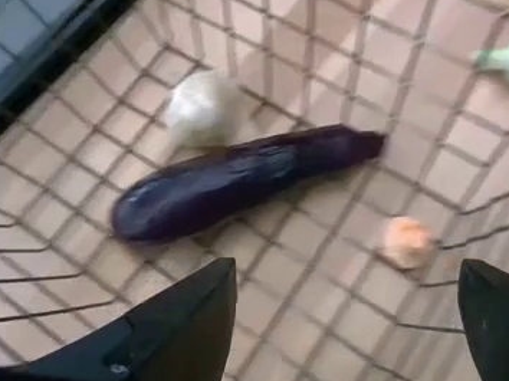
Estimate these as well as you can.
the whitish garlic bulb at (204, 109) lateral displacement relative to the gripper - Left by 7.0 cm.
Hand cam up/down from the gripper's centerline for the whitish garlic bulb at (204, 109) - Up.
fingertips → the eggplant at (204, 189) - 15.7 cm.
